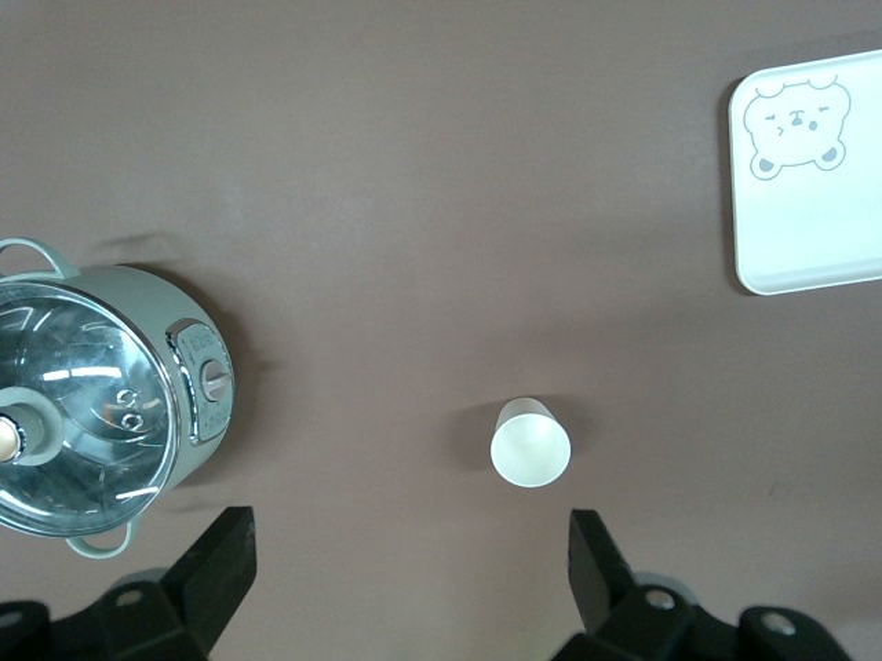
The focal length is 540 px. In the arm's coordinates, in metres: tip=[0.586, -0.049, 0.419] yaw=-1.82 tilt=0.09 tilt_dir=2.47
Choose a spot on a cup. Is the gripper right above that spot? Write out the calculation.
Cup: at (531, 444)
Where the gripper would land: (450, 328)
Error right in the image ~ 0.080 m
Error up in the image ~ -0.105 m
Image right, in the arm's axes = (cos(yaw), sin(yaw)) = (cos(-1.82), sin(-1.82)) = (-0.247, -0.969)
Image up, in the arm's axes = (-sin(yaw), cos(yaw)) = (0.969, -0.247)
Move = error right * image right + error up * image up = 0.080 * (-0.247, -0.969) + (-0.105) * (0.969, -0.247) = (-0.122, -0.052) m
Goal = tip + move = (0.586, -0.049) + (-0.122, -0.052) = (0.464, -0.101) m
Distance to move = sqrt((-0.122)**2 + (-0.052)**2) = 0.133 m
Lined up (within 0.02 m)? 0.133 >= 0.02, so no
